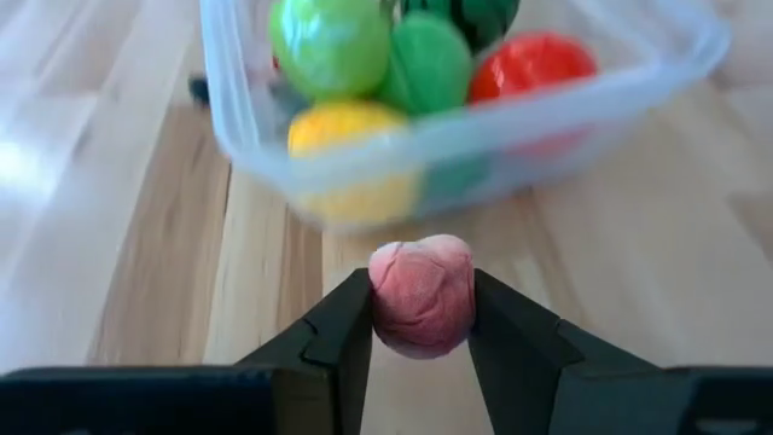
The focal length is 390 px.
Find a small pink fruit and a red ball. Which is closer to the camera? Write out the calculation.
Small pink fruit: pixel (420, 296), depth ≈ 9.1 cm
Red ball: pixel (529, 64), depth ≈ 16.0 cm
Comparison: 9.1 < 16.0
Closer to the camera: small pink fruit
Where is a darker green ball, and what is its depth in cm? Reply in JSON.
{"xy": [425, 63], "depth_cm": 15.8}
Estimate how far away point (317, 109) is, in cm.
14.9
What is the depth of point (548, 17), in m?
0.256
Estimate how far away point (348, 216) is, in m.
0.141
